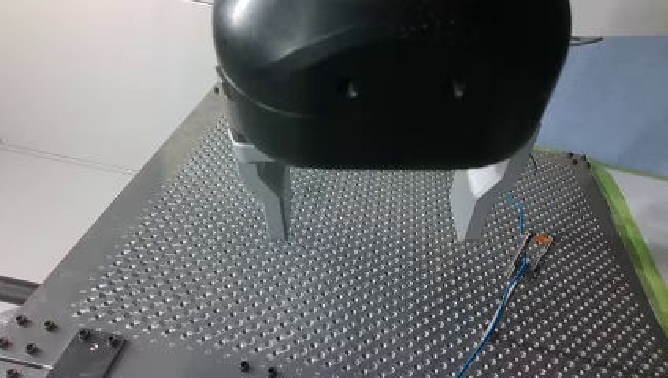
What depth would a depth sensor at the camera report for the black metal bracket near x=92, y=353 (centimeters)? The depth is 49.0 cm.
